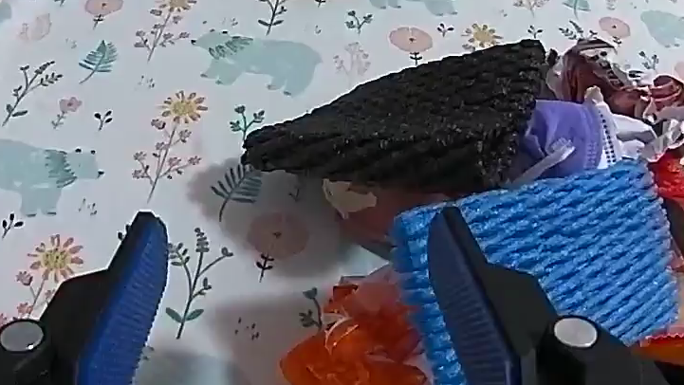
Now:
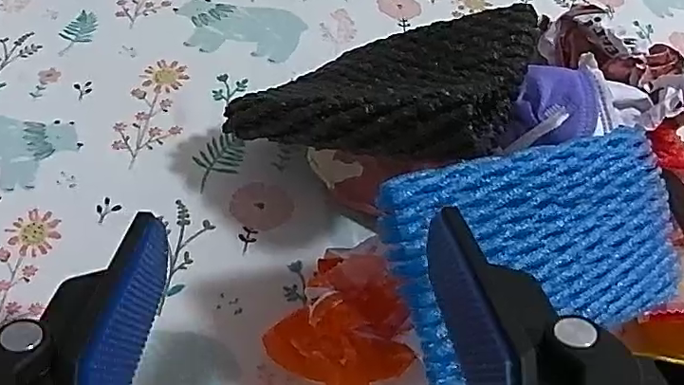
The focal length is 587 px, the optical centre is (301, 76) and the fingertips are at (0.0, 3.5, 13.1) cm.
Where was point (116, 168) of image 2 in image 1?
[136, 196]
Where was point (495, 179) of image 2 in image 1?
[503, 211]
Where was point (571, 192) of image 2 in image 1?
[575, 222]
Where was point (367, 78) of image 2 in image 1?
[381, 112]
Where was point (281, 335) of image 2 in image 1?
[297, 359]
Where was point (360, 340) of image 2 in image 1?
[374, 364]
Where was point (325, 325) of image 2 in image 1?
[340, 350]
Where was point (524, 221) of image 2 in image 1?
[530, 251]
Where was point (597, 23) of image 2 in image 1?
[603, 57]
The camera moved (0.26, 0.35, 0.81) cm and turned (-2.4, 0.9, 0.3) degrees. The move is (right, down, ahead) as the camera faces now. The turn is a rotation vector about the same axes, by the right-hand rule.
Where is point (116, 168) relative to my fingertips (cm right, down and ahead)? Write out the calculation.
Match in image 1: (136, 196)
Lens distortion: too large to triangulate
Depth ≈ 22.3 cm
Right of the camera ≈ -7.4 cm
Down from the camera ≈ 3.6 cm
From the fingertips = (right, down, depth) - fingertips = (-7.4, 3.6, 22.3) - (0.0, 3.5, 13.1) = (-7.4, 0.1, 9.2) cm
Between the fingers? no
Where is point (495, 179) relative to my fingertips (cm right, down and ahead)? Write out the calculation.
Match in image 1: (503, 211)
Lens distortion: too large to triangulate
Depth ≈ 14.3 cm
Right of the camera ≈ 5.0 cm
Down from the camera ≈ 2.6 cm
From the fingertips = (right, down, depth) - fingertips = (5.0, 2.6, 14.3) - (0.0, 3.5, 13.1) = (5.0, -0.9, 1.2) cm
Between the fingers? no
